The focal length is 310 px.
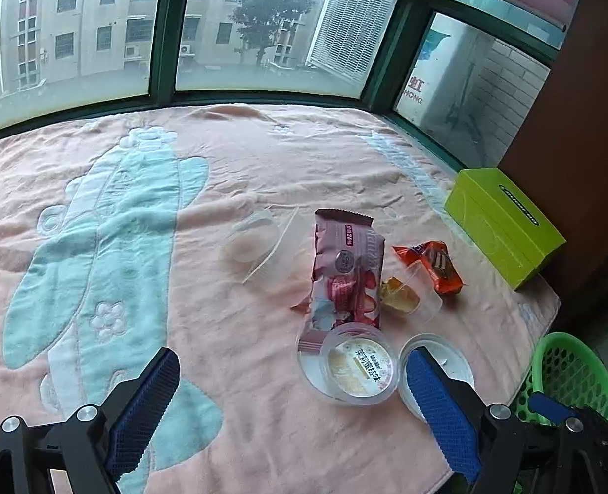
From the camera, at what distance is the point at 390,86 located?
814mm

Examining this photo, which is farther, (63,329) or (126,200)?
(126,200)

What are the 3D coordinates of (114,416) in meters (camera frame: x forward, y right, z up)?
(0.061, -0.052, -0.045)

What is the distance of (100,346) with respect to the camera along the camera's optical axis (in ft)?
0.664

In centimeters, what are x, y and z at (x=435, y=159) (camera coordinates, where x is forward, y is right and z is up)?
(71.9, 34.0, 23.0)

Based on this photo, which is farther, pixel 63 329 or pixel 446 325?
pixel 446 325

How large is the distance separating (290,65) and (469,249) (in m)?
0.595

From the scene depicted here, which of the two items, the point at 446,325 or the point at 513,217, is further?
the point at 513,217

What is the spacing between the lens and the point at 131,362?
0.667 feet

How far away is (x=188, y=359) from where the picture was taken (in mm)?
221

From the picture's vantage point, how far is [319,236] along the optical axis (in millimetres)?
271

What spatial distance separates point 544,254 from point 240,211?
44.0 cm

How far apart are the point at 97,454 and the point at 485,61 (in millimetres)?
1434

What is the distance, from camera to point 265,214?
0.290 m

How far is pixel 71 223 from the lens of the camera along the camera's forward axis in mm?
279

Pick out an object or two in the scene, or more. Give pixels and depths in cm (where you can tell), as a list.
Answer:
- basket [572, 376]
- pink blanket-covered table [241, 450]: 18.0 cm
- orange wrapper [432, 260]: 35.0 cm
- pink snack wrapper [343, 271]: 26.4 cm
- small labelled tub [354, 369]: 22.8 cm

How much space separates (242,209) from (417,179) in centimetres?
38.9

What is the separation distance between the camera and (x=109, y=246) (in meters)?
0.273
